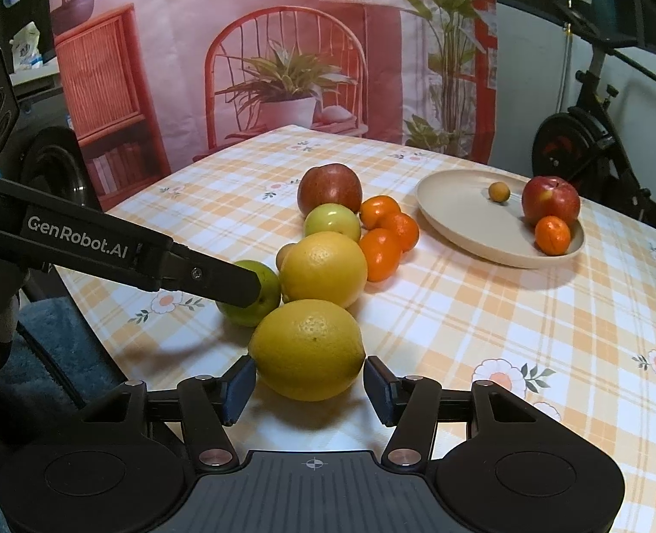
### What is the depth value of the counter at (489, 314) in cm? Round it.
22

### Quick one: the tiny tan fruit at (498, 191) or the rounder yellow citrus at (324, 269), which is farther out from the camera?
tiny tan fruit

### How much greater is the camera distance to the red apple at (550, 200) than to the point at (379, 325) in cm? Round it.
5

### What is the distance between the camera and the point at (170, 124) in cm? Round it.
64

